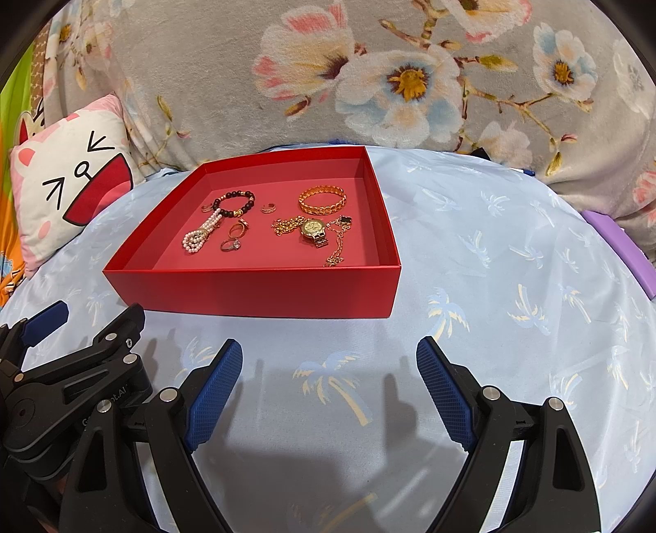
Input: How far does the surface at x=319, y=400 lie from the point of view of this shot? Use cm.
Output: 13.3 centimeters.
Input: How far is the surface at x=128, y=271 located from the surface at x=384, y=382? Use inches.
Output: 8.0 inches.
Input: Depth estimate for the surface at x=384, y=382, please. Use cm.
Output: 13.9 centimeters.
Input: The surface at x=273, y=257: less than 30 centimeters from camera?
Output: Yep.
